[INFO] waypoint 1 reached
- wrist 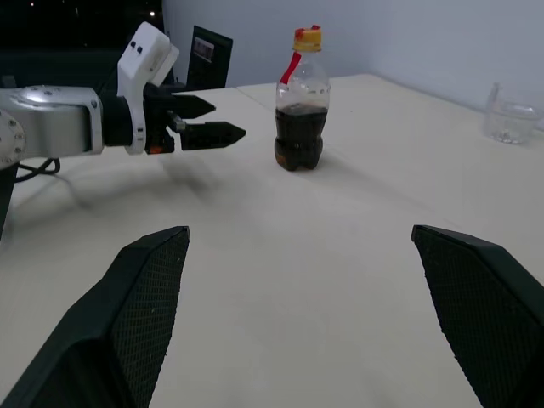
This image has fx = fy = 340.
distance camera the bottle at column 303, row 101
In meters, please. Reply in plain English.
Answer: About 0.375 metres.
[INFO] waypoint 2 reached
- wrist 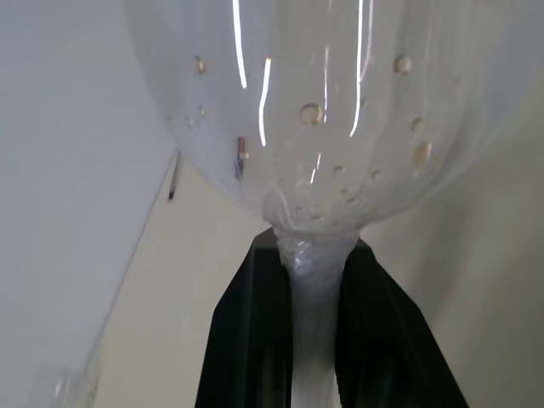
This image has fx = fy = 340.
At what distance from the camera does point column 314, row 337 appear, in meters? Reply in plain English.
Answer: Estimated at 0.069 metres.
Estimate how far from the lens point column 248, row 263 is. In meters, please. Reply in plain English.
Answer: Roughly 0.069 metres.
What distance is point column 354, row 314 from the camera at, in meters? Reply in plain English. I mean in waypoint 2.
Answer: 0.062 metres.
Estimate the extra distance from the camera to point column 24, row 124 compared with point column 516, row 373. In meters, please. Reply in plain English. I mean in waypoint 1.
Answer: Roughly 0.204 metres farther from the camera.
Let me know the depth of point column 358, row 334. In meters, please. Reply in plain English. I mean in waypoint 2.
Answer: It's about 0.060 metres away.
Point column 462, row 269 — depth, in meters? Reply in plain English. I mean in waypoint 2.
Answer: It's about 0.123 metres away.
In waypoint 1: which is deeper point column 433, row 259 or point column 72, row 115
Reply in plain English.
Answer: That would be point column 72, row 115.
